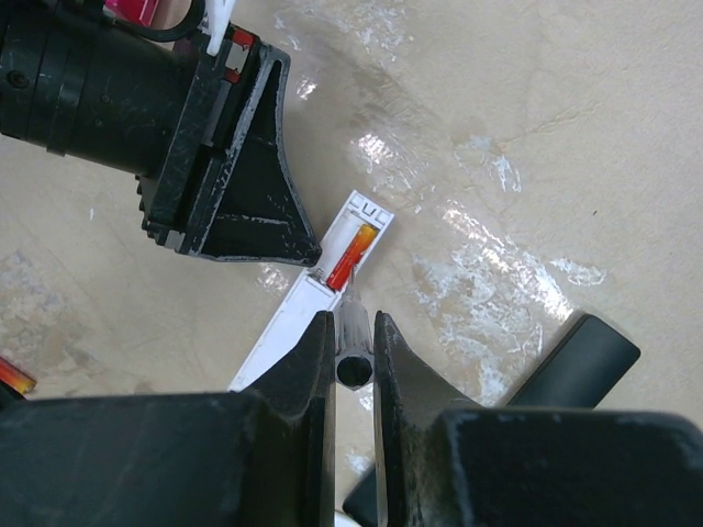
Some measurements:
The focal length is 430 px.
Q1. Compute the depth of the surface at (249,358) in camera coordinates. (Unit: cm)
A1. 27.0

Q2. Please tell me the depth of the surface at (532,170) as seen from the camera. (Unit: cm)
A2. 26.3

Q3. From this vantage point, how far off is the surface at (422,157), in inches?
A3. 10.7

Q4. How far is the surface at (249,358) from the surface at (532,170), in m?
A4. 0.209

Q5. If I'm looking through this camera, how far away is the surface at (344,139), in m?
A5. 0.277

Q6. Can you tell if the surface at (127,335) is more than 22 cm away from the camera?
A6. yes

